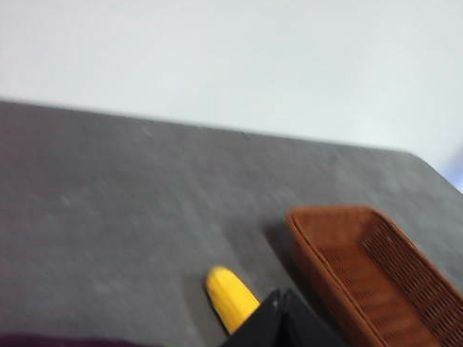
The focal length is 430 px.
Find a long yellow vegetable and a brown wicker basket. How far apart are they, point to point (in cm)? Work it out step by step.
Long yellow vegetable: at (233, 301), depth ≈ 44.3 cm
Brown wicker basket: at (395, 308), depth ≈ 57.8 cm
Gap across the image ≈ 20.6 cm
Depth gap = 57.8 - 44.3 = 13.5 cm
Straight-line distance = √(gap across the image² + depth gap²) = √(20.6² + 13.5²) = 24.6 cm
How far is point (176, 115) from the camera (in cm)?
73.5
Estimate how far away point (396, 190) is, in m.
0.930
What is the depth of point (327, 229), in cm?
62.0
